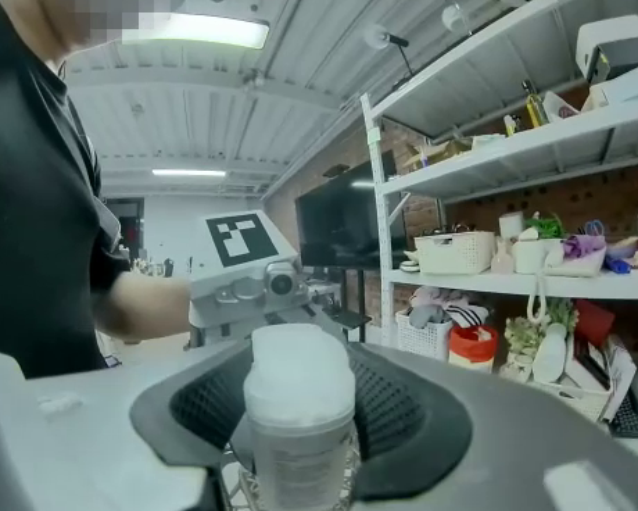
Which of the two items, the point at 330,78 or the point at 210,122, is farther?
the point at 210,122

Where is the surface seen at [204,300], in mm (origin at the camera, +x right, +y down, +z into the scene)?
(-89, 37, 149)

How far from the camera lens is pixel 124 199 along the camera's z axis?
11.599 ft

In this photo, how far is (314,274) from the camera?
93.89 inches

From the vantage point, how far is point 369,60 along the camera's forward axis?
1.453 m

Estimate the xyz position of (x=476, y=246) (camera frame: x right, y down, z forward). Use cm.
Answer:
(51.2, -2.2, 60.4)

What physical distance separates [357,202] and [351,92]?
156.8 centimetres

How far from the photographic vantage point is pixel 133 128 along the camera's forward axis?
1794 millimetres

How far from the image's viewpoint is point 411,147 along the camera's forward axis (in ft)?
3.161

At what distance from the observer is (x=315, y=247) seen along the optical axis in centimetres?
182.2

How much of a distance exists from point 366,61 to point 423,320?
2.143 m

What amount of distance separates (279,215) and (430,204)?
10.501 feet

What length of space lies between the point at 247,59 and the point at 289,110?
0.895 metres

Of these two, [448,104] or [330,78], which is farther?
[330,78]

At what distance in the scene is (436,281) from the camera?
0.750 meters

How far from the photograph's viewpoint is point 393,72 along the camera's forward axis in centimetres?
133.0

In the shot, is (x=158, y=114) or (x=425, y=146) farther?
(x=158, y=114)
